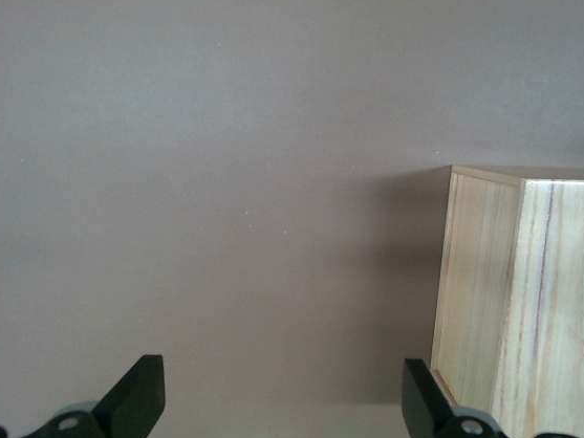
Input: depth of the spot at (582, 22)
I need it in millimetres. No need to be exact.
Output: approx. 564 millimetres
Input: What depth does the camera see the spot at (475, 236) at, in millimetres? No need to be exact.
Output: approx. 514 millimetres
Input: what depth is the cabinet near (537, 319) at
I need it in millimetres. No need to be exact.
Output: approx. 423 millimetres
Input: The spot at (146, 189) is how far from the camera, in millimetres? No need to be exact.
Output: approx. 625 millimetres
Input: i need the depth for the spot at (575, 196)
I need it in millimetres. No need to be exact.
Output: approx. 398 millimetres
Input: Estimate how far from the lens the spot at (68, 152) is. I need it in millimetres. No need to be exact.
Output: approx. 618 millimetres
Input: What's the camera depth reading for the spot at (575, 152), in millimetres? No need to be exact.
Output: approx. 597 millimetres
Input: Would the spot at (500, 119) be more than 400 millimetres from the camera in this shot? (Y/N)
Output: Y
